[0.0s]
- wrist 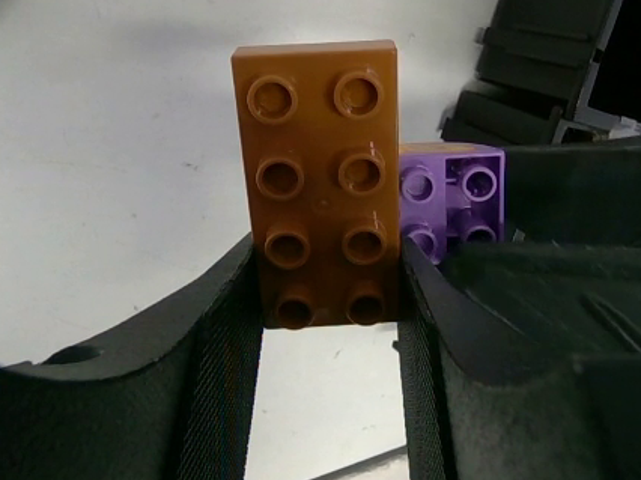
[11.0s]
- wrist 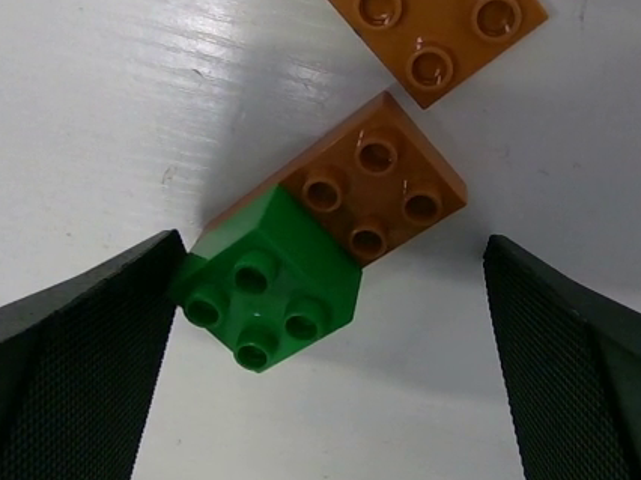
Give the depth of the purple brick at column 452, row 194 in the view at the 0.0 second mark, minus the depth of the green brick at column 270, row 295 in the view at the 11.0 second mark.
30mm

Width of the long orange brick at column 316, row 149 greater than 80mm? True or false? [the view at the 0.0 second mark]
False

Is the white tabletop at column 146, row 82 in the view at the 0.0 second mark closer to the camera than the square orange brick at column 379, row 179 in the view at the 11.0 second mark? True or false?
False

